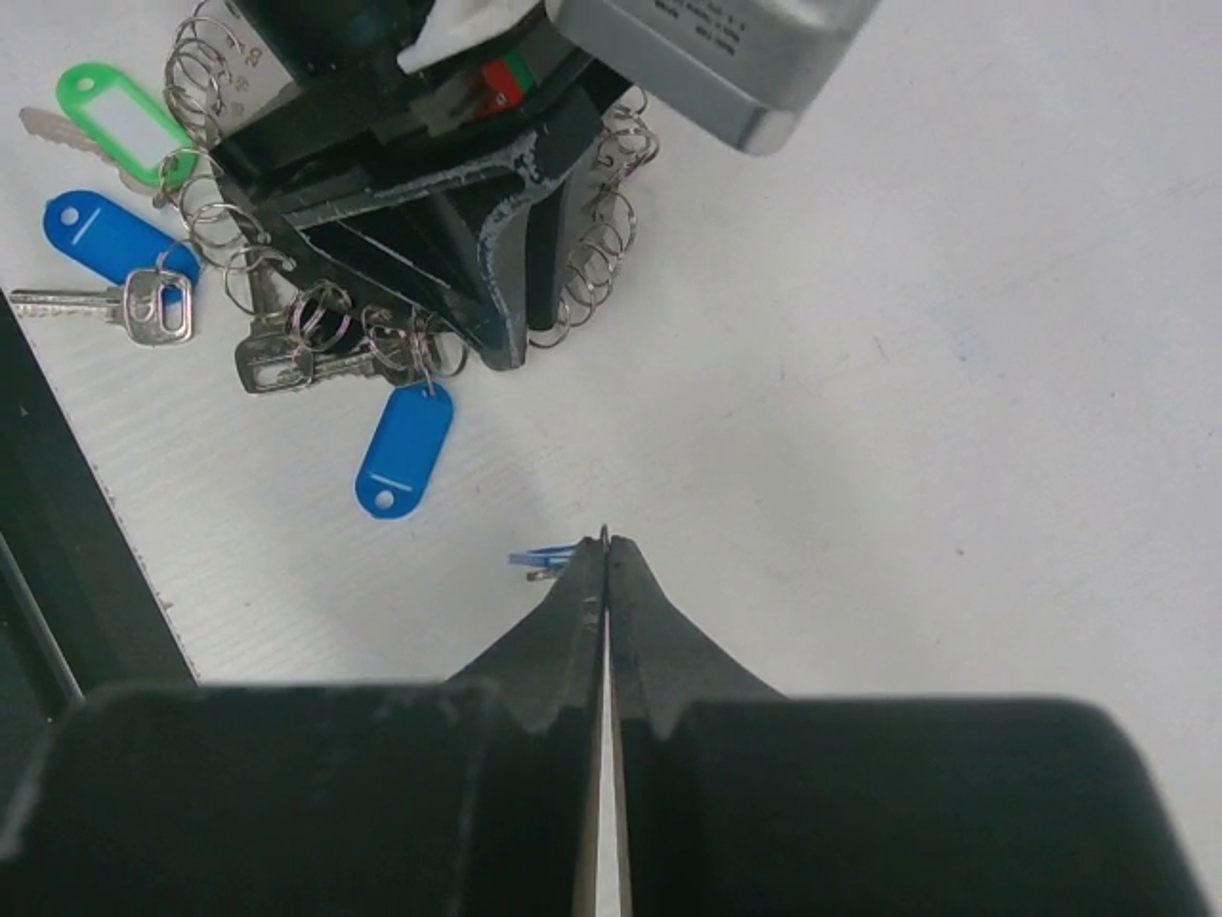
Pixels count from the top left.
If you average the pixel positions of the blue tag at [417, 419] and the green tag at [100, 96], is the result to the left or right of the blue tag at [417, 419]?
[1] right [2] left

[2] left

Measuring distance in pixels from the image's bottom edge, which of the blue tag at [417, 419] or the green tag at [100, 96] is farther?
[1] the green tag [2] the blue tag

[1] the green tag

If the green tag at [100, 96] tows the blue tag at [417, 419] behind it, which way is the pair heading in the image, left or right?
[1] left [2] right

[1] left

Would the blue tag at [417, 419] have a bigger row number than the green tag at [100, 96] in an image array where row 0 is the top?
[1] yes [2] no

[1] yes

